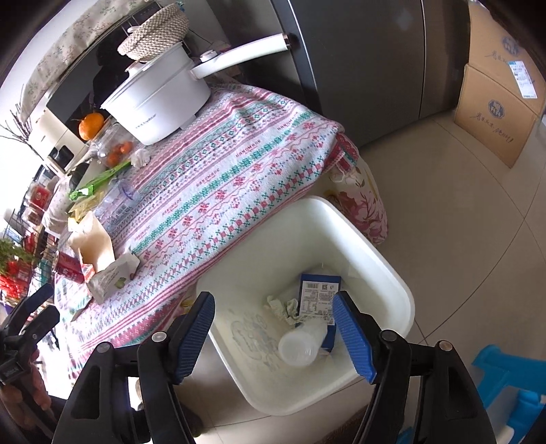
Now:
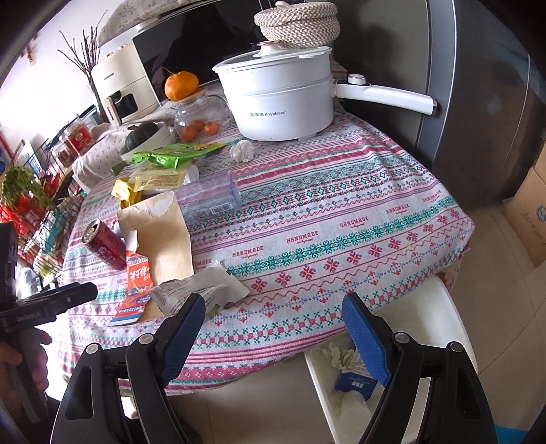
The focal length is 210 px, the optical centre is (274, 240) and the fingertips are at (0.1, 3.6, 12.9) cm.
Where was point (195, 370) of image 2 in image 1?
[124, 333]
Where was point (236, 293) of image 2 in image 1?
[132, 265]
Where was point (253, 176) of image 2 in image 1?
[148, 175]
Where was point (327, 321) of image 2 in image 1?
[183, 267]
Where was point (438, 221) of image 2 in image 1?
[286, 140]
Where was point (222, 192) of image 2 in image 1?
[123, 197]
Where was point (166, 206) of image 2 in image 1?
[91, 223]
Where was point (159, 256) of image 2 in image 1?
[98, 260]
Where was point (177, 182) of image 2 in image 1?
[99, 202]
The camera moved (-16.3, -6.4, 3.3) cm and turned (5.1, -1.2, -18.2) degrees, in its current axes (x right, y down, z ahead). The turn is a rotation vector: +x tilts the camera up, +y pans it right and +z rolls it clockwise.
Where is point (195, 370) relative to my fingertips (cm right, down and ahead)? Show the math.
In image 1: (124, 333)
Lens distortion: too large to triangulate
Depth ≈ 19.2 cm
Right of the camera ≈ -8.9 cm
Down from the camera ≈ 14.6 cm
Offset = (right, down, depth) - fingertips = (-8.9, 14.6, 19.2) - (0.1, 3.6, 12.9) = (-9.0, 11.0, 6.3) cm
Between the fingers? no
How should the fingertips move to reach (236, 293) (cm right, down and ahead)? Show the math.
In image 1: (132, 265)
Lens distortion: too large to triangulate
Depth ≈ 22.4 cm
Right of the camera ≈ -4.2 cm
Down from the camera ≈ 5.9 cm
Offset = (right, down, depth) - fingertips = (-4.2, 5.9, 22.4) - (0.1, 3.6, 12.9) = (-4.3, 2.3, 9.5) cm
Between the fingers? no
